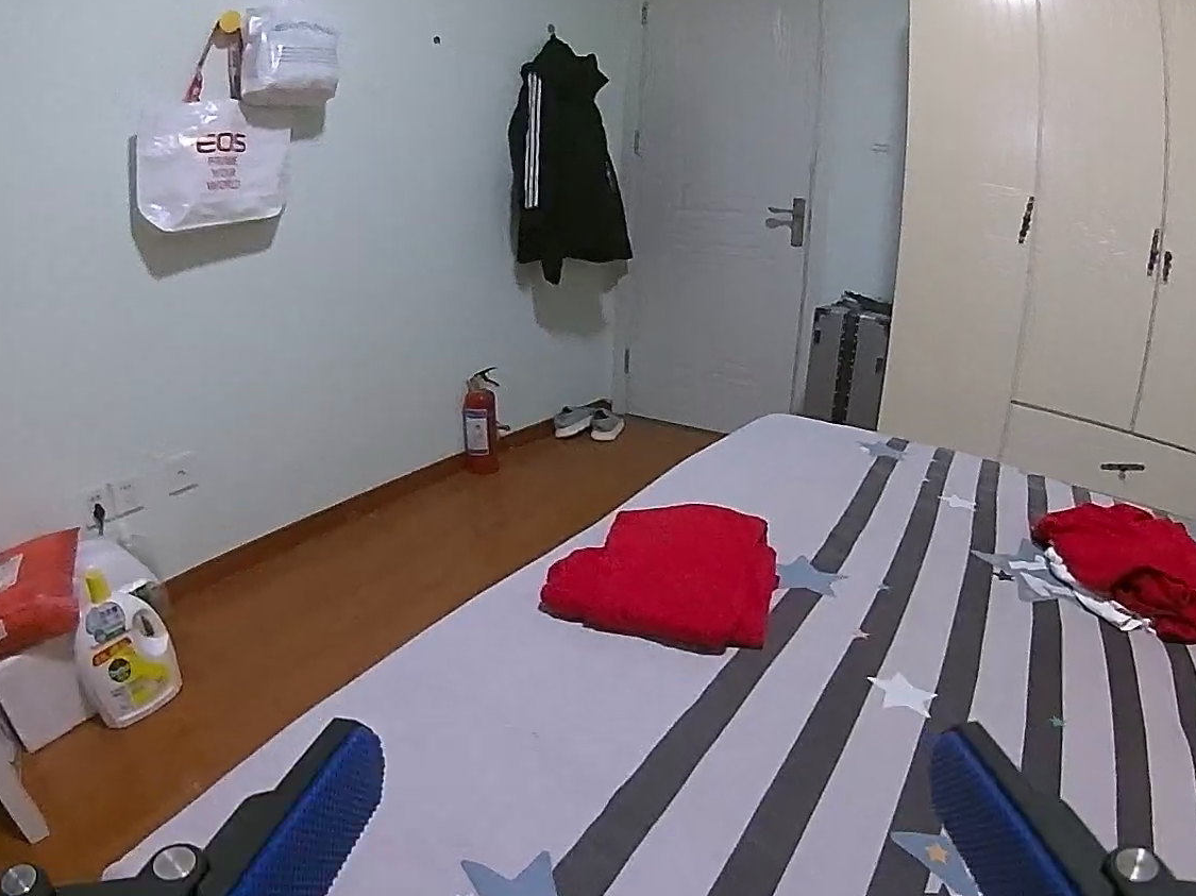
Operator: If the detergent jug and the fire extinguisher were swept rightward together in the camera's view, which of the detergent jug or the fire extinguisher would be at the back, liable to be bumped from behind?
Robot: The detergent jug
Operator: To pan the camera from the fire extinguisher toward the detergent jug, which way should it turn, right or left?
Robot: Left
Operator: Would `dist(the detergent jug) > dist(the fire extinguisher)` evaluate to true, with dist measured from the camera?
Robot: No
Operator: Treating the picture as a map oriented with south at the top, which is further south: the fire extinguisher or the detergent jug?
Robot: The fire extinguisher
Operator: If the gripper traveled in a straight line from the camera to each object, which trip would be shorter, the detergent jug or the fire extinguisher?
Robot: The detergent jug
